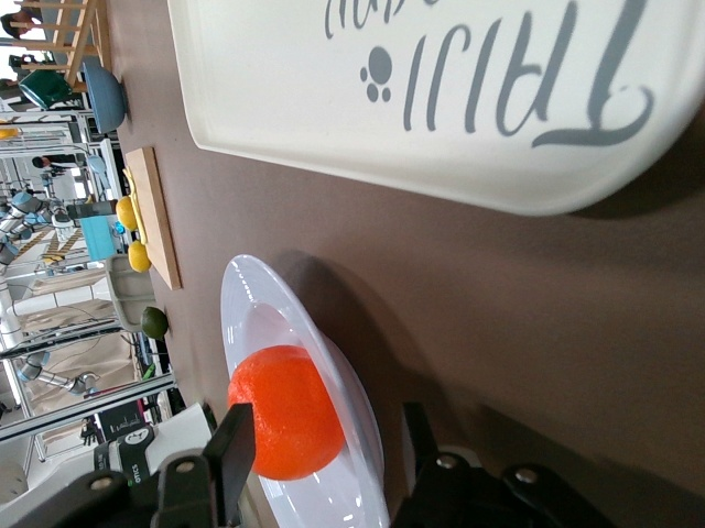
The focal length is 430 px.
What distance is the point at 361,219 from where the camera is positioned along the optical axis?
19.3 cm

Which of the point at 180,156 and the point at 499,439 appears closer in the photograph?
the point at 499,439

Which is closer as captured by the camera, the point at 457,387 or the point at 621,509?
the point at 621,509

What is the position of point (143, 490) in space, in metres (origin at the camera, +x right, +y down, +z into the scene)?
(-0.056, 0.059, 0.111)

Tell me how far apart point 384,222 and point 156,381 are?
4.648 feet

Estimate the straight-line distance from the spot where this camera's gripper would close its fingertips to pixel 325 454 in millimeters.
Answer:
66

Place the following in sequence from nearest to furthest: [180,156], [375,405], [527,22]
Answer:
[527,22], [375,405], [180,156]

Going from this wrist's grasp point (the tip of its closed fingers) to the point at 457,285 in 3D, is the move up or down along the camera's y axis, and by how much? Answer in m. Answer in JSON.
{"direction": "up", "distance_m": 0.053}

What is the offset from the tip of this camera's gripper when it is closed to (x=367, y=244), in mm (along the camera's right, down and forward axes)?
(16, -69, 30)

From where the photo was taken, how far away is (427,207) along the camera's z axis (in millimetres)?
155

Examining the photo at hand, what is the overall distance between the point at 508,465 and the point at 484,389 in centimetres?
2.8

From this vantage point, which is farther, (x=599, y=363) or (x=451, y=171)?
(x=451, y=171)

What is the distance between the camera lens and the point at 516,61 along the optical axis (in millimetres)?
109

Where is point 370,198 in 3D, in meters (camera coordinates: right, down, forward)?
(0.007, -0.029, 0.184)

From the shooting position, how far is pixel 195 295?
627 mm

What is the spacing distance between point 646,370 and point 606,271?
2.5cm

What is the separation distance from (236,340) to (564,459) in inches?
9.54

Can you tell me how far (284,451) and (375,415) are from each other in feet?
0.160

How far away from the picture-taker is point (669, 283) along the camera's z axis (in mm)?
92

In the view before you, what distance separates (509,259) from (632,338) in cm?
3.9

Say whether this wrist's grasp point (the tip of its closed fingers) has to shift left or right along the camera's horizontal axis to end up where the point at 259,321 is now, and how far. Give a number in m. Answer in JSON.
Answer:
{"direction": "left", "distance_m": 0.052}

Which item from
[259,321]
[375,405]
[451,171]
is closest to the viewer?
[451,171]

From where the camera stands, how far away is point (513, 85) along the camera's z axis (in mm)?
111

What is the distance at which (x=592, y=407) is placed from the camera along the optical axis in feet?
0.377

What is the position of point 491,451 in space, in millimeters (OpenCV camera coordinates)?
(49, 67, 153)

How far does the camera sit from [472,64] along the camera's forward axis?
0.121 meters

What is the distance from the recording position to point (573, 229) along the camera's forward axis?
10.9 cm
